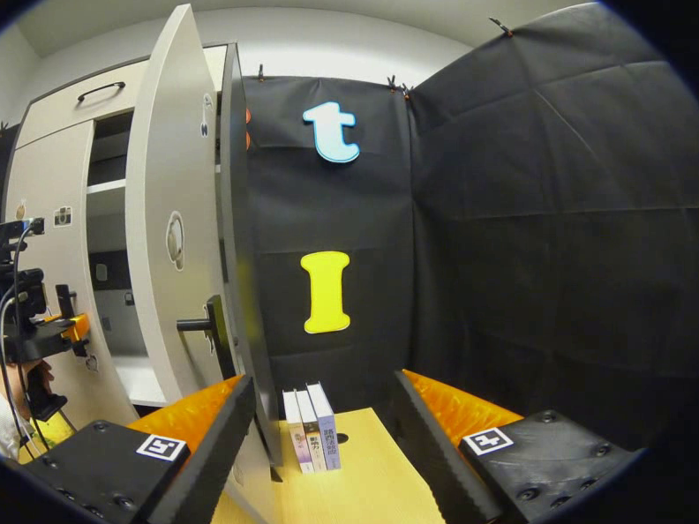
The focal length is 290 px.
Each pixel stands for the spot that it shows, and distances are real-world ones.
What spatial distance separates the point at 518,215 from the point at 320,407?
2.152 ft

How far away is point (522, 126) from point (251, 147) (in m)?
0.77

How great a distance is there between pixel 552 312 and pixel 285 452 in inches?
28.71

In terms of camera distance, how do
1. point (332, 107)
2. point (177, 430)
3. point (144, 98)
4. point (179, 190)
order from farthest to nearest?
point (332, 107), point (179, 190), point (144, 98), point (177, 430)

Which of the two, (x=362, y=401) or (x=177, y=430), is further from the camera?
(x=362, y=401)

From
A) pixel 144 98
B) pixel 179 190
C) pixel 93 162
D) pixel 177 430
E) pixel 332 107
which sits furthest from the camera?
pixel 332 107

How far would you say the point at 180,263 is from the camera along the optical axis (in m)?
0.19

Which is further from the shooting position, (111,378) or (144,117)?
(111,378)

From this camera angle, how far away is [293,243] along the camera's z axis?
2.671 feet

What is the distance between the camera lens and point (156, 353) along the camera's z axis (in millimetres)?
135

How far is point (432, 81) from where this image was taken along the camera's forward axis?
79.5cm

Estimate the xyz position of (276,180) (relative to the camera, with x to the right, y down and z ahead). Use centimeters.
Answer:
(-21.3, -27.5, 78.6)

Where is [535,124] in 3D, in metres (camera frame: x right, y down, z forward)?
(0.454, -0.354, 0.488)

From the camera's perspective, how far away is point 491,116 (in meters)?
0.61

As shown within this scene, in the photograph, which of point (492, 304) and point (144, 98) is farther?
point (492, 304)

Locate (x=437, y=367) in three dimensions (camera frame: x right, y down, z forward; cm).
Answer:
(31.1, 41.3, 88.8)

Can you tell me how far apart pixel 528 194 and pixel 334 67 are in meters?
0.88

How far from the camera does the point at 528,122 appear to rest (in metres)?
0.50

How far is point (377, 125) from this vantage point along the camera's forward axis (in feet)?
2.95

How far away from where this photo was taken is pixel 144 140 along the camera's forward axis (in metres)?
0.12

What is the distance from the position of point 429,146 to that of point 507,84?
39.1 cm

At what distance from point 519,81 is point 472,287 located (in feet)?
2.15

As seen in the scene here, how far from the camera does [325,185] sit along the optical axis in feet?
2.75
